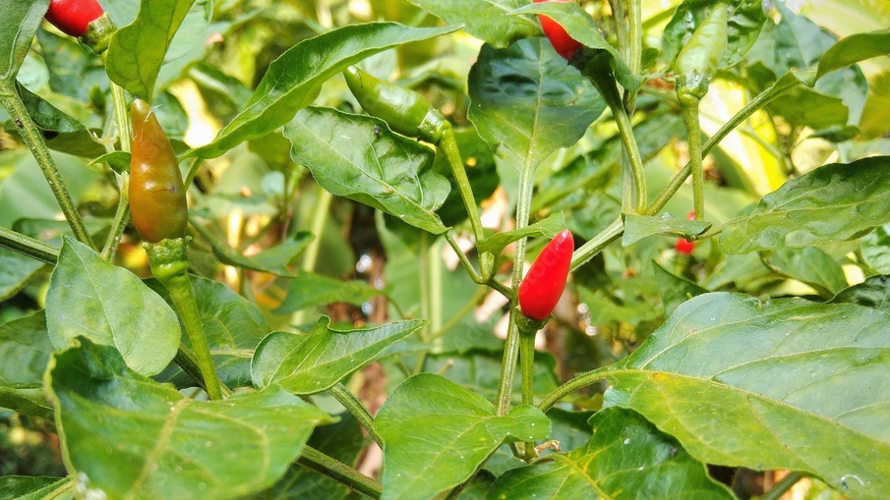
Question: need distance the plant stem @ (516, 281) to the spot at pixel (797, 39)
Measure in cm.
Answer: 15.2 cm

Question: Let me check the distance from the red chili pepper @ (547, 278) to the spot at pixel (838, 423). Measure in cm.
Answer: 6.7 cm

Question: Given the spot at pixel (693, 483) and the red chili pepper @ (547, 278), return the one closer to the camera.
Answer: the spot at pixel (693, 483)

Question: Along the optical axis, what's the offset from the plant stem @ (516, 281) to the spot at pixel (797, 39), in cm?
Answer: 7.4 cm

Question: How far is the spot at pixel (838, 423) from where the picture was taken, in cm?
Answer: 17.9 cm

